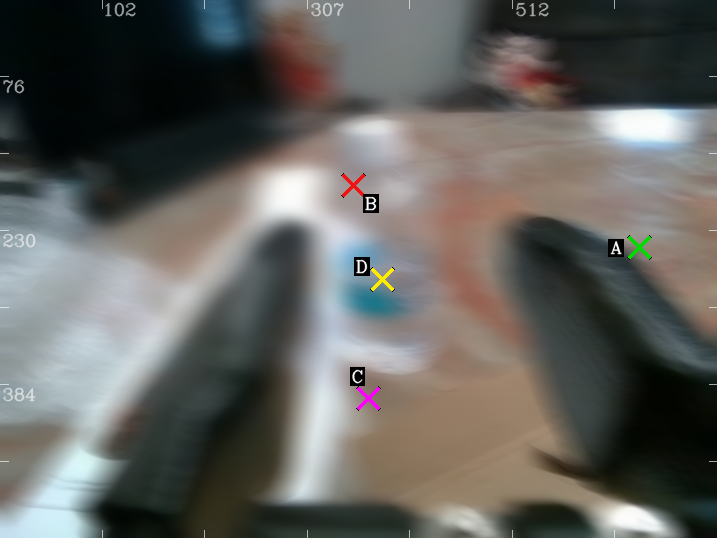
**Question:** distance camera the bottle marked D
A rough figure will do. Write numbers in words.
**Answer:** two hundred twenty-nine millimetres

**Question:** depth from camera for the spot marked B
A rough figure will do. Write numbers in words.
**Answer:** two hundred twenty-two millimetres

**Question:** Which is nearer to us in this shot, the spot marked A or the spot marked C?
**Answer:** the spot marked C

